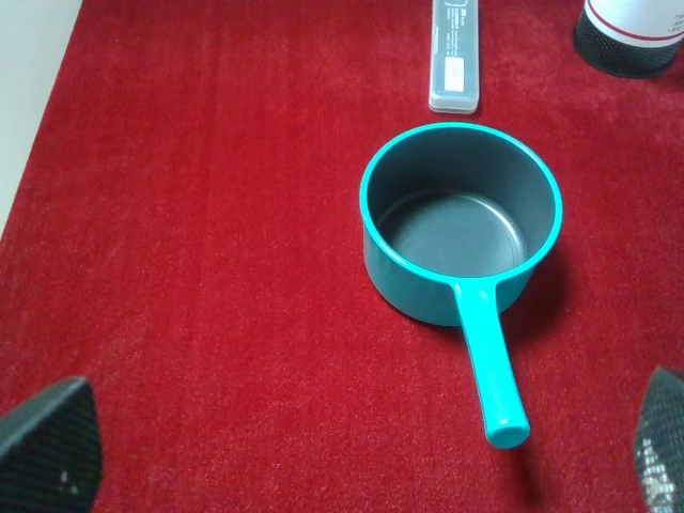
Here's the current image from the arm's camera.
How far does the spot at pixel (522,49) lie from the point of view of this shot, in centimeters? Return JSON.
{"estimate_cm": 52.6}

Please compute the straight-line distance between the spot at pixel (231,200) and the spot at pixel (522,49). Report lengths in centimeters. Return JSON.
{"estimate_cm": 26.9}

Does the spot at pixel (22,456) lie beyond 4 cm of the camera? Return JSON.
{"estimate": true}

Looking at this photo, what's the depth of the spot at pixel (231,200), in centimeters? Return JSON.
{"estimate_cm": 43.9}

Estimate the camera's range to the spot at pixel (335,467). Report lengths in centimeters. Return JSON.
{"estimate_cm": 34.2}

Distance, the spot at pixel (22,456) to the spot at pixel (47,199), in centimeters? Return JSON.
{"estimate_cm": 38.9}

